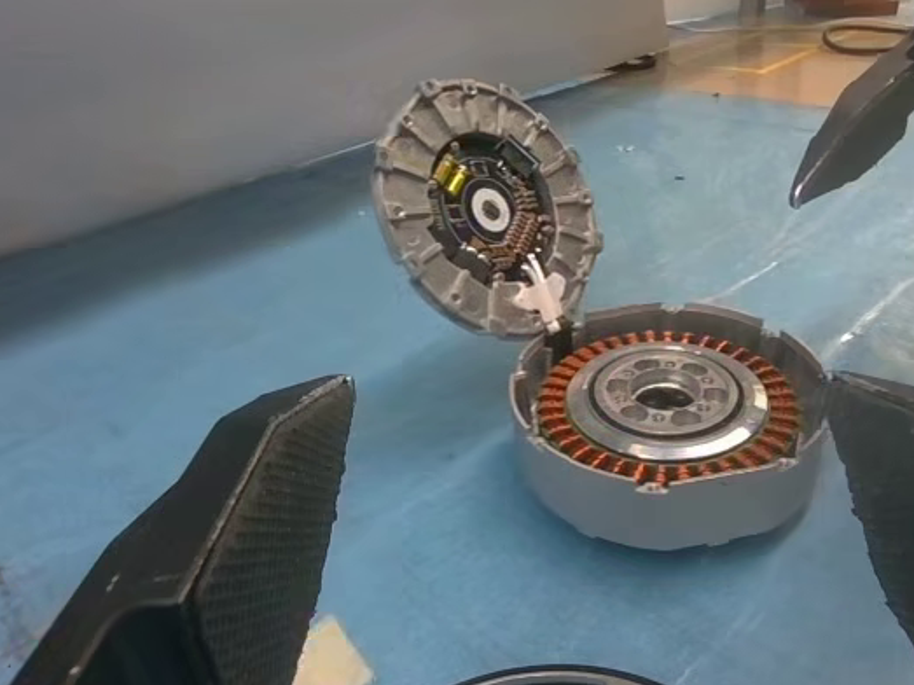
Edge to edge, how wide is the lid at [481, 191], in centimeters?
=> Edge to edge, the lid at [481, 191] spans 9.1 centimeters.
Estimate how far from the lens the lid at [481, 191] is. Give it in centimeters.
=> The lid at [481, 191] has a depth from the camera of 23.8 centimeters.
